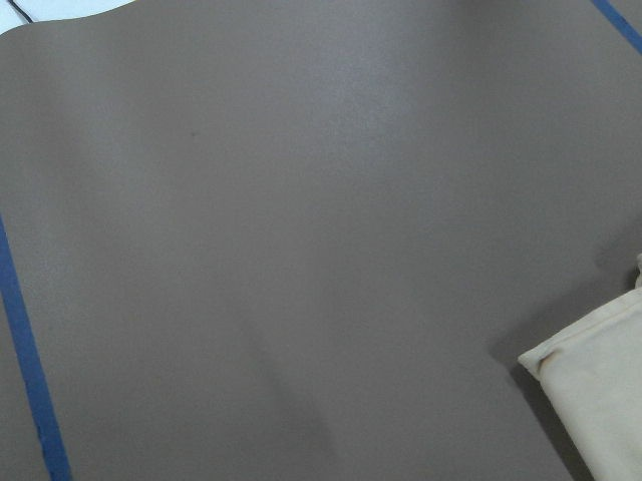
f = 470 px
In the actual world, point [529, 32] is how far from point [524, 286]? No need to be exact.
17 centimeters
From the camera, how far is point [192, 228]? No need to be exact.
26 centimeters
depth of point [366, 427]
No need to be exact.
22 centimeters
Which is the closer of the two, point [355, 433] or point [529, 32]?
point [355, 433]
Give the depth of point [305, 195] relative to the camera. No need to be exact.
26 centimeters
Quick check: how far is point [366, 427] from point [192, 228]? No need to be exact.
14 centimeters
